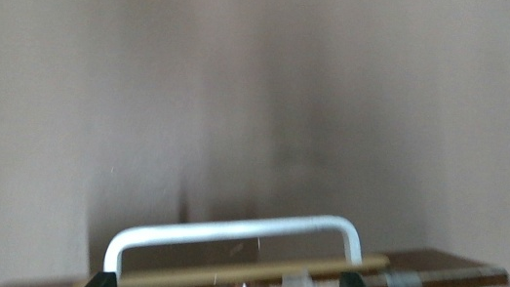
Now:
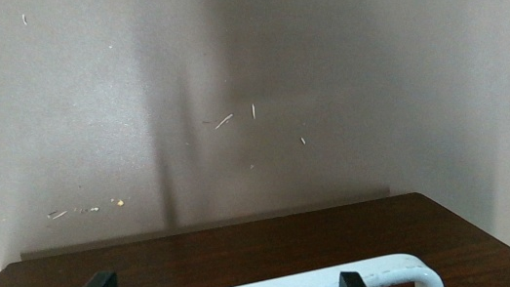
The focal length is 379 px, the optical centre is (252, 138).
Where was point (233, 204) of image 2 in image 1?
out of view
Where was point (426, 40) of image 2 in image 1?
[389, 201]
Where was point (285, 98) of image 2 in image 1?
[282, 237]
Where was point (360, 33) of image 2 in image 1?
[339, 194]
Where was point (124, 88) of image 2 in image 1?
[169, 222]
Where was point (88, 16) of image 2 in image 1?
[153, 172]
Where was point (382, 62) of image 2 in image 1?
[356, 216]
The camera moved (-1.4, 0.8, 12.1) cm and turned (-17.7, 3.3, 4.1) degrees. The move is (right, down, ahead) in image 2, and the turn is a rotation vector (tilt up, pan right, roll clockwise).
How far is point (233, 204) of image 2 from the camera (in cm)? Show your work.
In image 1: out of view, so can't triangulate
Estimated depth ~ 30.4 cm
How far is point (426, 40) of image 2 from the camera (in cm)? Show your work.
In image 1: (389, 201)
Lens distortion: small
Corrected for the turn = (389, 201) rotated by (17.7, -3.3, -4.1) degrees = (365, 74)
Disparity in x = 365 - 426 = -61 px
Pixels from centre = 365 - 252 = 113 px
Depth = (focal length * move right - pixels from centre * move ahead) / disparity = (379 * (-1.4) - 113 * 12.1) / (-61) = (-530.6 - 1367.3) / (-61) = -1897.9 / (-61) = 31.1 cm
